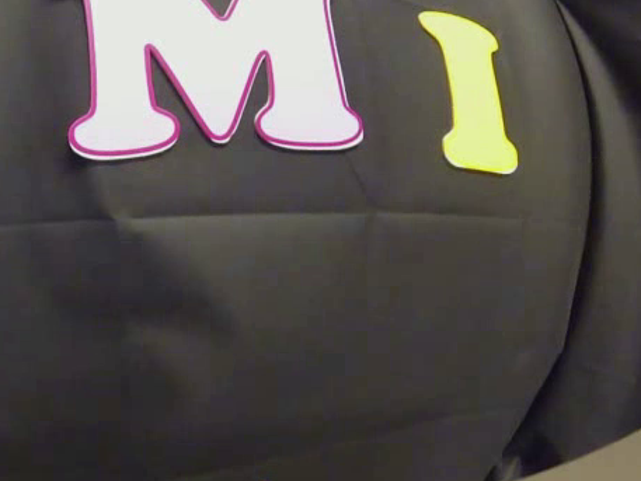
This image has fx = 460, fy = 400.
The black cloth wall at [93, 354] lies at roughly 46 centimetres from the camera.
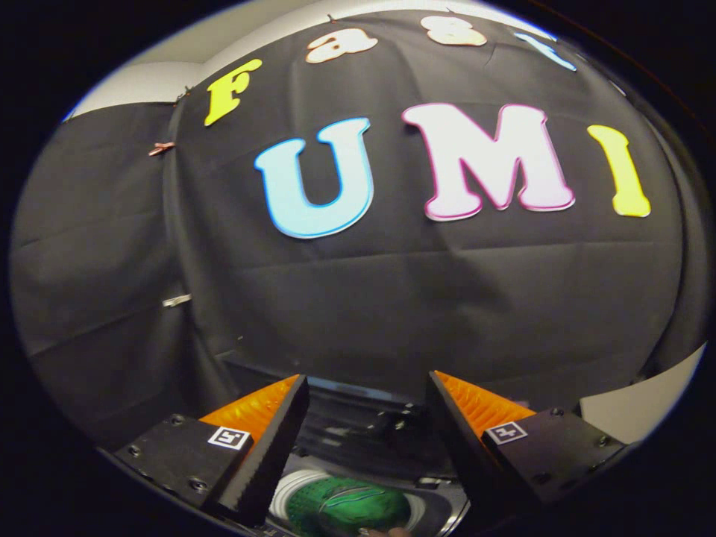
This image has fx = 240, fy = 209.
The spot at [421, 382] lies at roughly 59 centimetres from the camera.
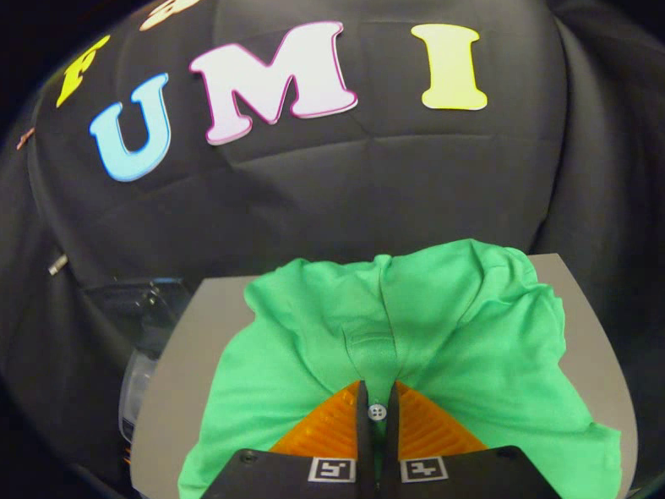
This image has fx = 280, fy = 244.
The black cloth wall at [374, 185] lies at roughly 66 centimetres from the camera.
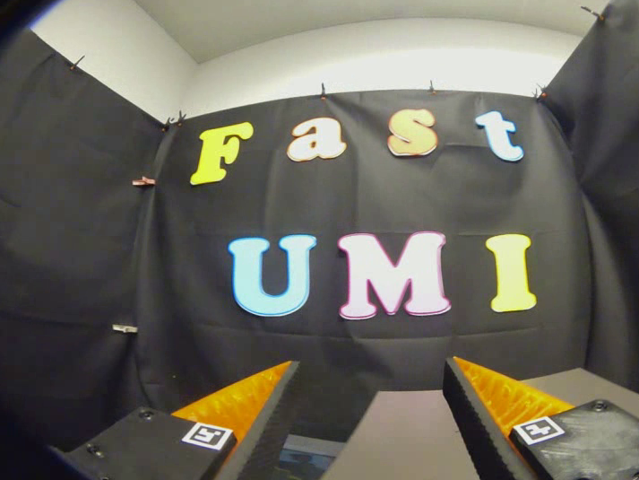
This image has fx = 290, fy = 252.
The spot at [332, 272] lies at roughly 97 centimetres from the camera.
